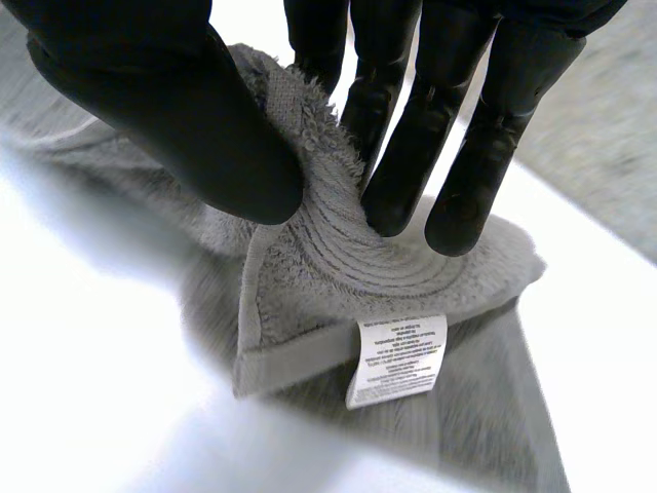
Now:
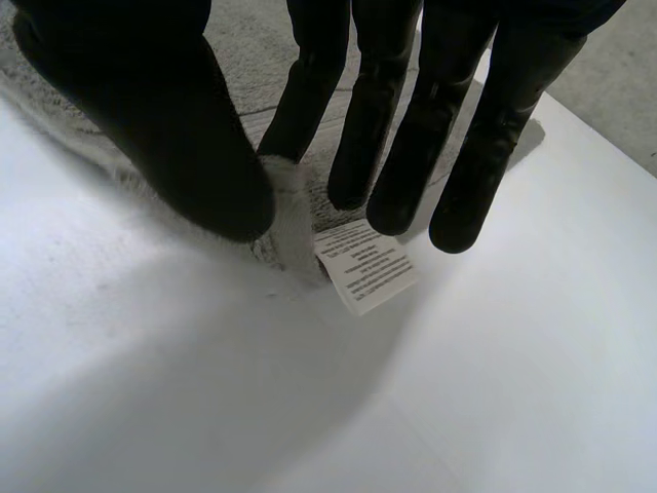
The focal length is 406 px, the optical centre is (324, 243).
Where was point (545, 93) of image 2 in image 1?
[604, 231]
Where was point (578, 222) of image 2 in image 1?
out of view
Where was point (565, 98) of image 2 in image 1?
[625, 235]
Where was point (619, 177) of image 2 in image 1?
out of view
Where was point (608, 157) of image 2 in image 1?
out of view
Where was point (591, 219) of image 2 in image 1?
out of view
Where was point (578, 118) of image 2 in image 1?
[644, 259]
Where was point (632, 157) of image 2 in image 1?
out of view
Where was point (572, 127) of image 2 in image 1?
[640, 273]
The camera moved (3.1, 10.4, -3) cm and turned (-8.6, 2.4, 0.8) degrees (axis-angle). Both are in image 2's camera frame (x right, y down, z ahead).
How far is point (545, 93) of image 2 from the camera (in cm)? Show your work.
Match in image 1: (604, 231)
Lens distortion: small
With the camera's turn undone = (604, 231) rotated by (8.6, -2.4, -0.8) degrees = (583, 167)
Shift in y = 167 − 93 = 74 px
Pixels from centre = 167 − 243 = -76 px
Depth = (focal length × move down − pixels from centre × move ahead) / shift = (406 × 10.4 − (-76) × (-3)) / 74 = (4222.4 − 228) / 74 = 3994.4 / 74 = 54.0 cm
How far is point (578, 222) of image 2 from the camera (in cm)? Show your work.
Match in image 1: out of view, so can't triangulate
Depth ≈ 40.6 cm
